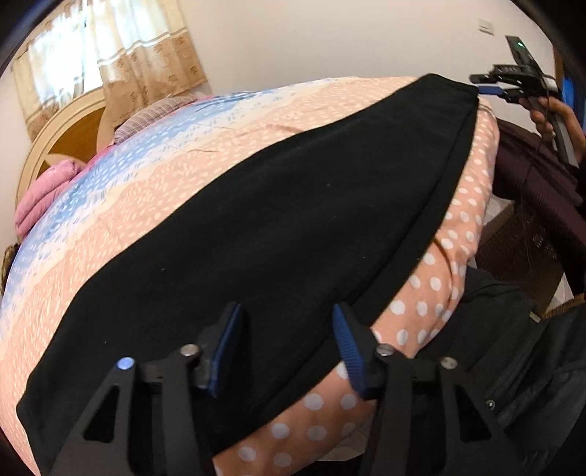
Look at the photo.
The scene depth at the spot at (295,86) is 56.3 cm.
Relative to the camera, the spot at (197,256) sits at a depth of 14.1 cm.
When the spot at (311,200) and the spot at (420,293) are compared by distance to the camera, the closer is the spot at (420,293).
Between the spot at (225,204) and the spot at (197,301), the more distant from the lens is the spot at (225,204).
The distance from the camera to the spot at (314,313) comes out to 11.2 cm.
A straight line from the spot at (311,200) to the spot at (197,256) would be 8.8 cm long.
